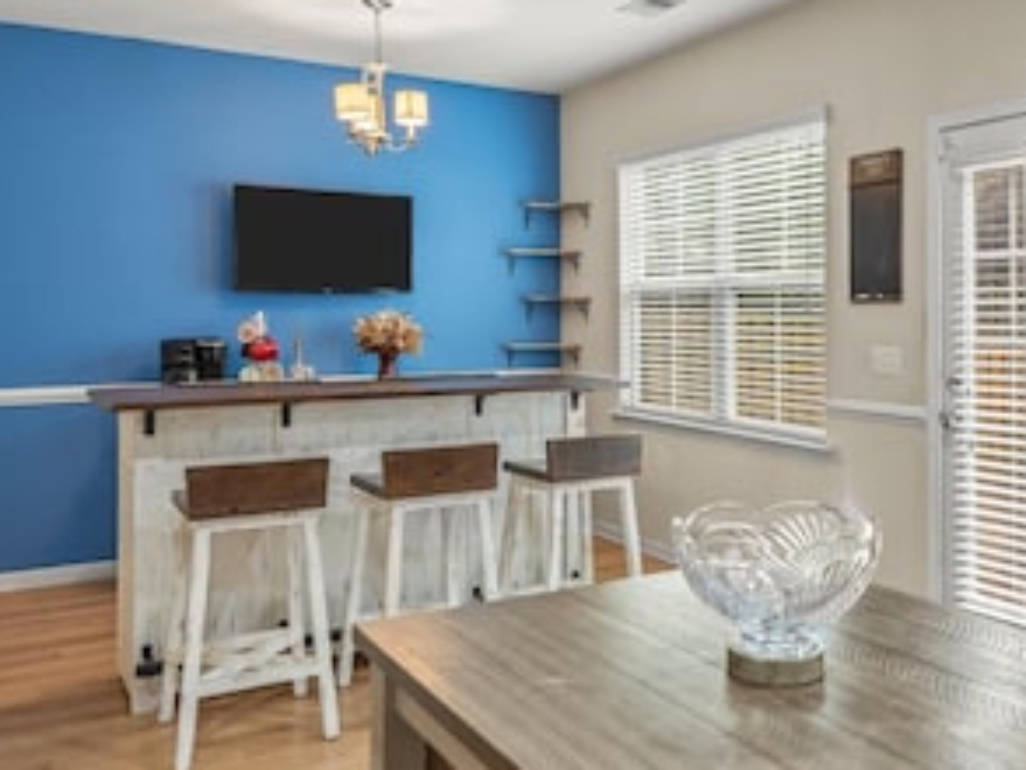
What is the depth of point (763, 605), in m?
1.40
